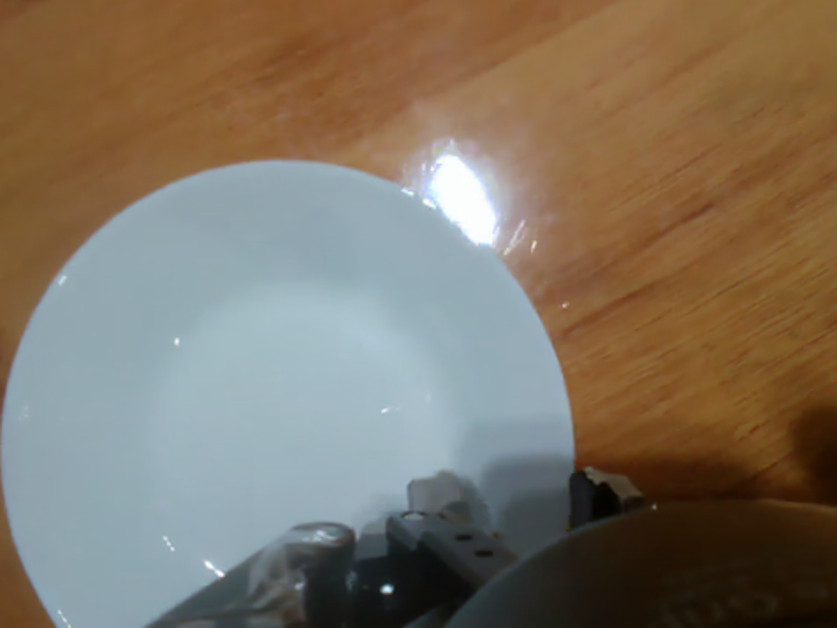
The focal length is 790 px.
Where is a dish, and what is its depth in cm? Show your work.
Position in the image: (285, 352)
Opposite edges: (2, 431), (543, 326)
Size in pixels = √((543 − 2)² + (431 − 326)²) = 551 px
Physical size ≈ 19.8 cm
Distance from the camera = focal length × physical size ÷ size in pixels = 790 × 19.8 ÷ 551 = 28.4 cm
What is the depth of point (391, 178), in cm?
31.1
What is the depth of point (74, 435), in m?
0.298
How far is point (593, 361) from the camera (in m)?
0.302
